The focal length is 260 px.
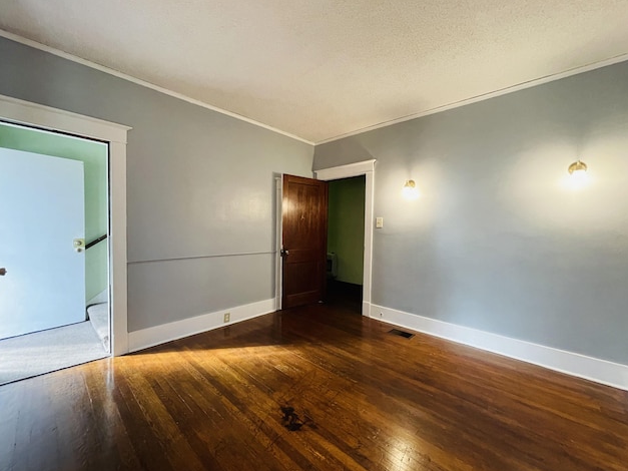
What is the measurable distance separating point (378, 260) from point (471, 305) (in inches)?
47.9

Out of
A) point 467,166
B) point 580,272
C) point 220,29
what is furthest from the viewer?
point 467,166

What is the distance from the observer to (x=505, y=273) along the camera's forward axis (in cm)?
264

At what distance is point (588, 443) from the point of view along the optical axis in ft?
5.16

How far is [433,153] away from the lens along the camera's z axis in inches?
122

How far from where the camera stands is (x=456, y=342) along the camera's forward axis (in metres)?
2.92

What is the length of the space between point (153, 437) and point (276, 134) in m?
3.56

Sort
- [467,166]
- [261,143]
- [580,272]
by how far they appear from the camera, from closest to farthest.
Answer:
[580,272]
[467,166]
[261,143]

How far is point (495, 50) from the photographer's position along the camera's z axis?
2024 mm

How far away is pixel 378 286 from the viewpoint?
3618 mm

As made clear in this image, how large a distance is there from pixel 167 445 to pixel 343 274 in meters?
4.73

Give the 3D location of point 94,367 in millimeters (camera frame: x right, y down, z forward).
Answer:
(-1948, 1169, 2255)

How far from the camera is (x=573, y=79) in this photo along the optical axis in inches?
89.4

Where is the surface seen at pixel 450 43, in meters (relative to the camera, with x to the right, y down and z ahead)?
(1.04, -1.47, 1.95)

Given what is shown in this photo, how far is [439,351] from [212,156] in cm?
338

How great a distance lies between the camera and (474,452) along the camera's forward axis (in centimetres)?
149

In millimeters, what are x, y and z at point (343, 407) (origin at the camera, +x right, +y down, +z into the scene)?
(206, 1228, 1829)

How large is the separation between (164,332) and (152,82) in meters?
2.61

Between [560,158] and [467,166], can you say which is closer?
[560,158]

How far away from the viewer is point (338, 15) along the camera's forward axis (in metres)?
1.70

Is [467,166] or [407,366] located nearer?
[407,366]

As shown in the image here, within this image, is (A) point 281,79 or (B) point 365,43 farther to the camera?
(A) point 281,79

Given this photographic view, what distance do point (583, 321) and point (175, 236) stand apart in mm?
4021
